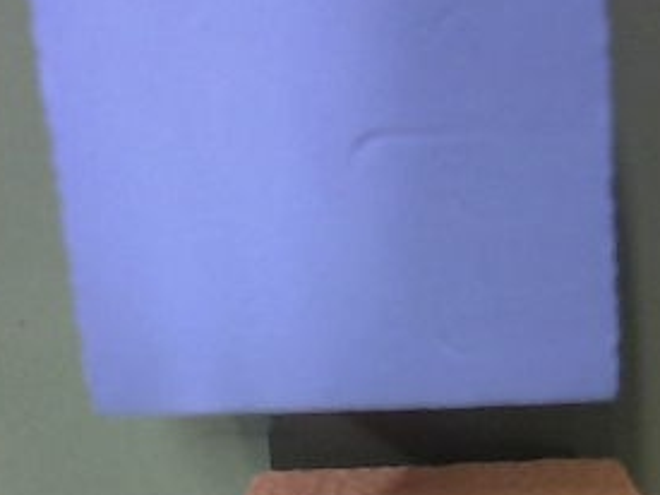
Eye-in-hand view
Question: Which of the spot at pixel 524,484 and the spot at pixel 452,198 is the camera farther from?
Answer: the spot at pixel 524,484

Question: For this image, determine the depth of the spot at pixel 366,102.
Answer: 12.3 cm

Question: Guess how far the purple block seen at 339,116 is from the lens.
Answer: 12.3 cm

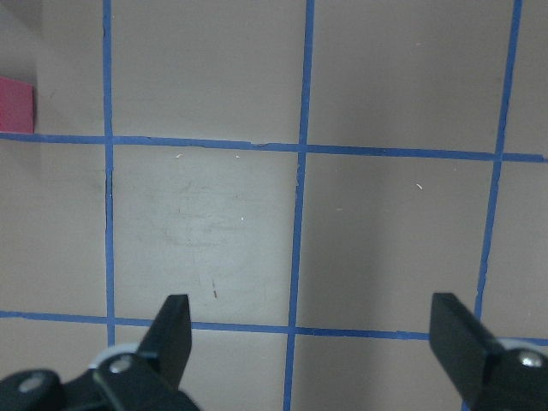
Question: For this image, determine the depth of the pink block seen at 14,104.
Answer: 45.9 cm

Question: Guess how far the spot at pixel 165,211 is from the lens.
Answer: 50.8 cm

